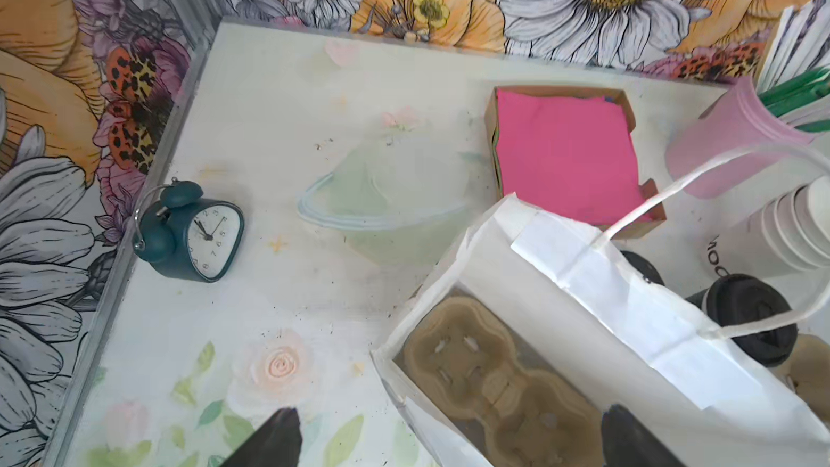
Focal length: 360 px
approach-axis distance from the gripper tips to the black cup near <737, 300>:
234 millimetres
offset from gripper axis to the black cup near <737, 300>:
right by 291 millimetres, down by 141 millimetres
